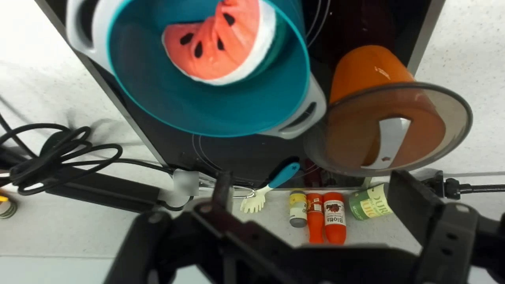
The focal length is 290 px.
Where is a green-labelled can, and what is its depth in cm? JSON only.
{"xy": [370, 203], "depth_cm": 41.8}
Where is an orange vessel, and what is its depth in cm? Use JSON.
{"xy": [367, 67], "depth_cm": 21.2}
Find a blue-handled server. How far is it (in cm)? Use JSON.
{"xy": [286, 175], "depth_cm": 40.2}
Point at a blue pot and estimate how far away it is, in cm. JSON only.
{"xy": [208, 106], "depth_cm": 22.3}
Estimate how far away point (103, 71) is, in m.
0.277
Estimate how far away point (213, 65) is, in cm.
19.4
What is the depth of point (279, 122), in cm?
19.2
